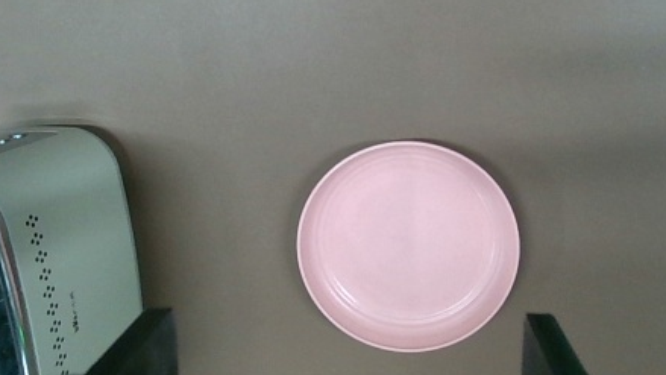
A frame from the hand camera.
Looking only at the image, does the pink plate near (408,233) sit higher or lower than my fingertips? The pink plate near (408,233) is higher in the image.
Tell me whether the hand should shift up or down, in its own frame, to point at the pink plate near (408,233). Move down.
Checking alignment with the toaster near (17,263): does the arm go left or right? Should be left.
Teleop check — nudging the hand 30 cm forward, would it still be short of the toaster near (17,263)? No.
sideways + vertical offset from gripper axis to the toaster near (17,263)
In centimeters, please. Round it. Move the gripper 24 cm to the left and 5 cm down.
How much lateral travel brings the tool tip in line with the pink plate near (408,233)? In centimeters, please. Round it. Approximately 3 cm to the right.
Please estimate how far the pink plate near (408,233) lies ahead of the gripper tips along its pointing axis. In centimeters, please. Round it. 37 cm more.
